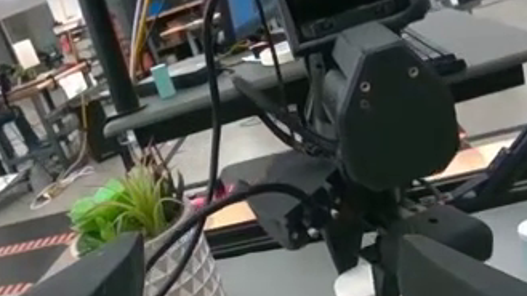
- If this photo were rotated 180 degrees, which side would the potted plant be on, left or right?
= right
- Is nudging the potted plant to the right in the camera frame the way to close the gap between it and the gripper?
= yes
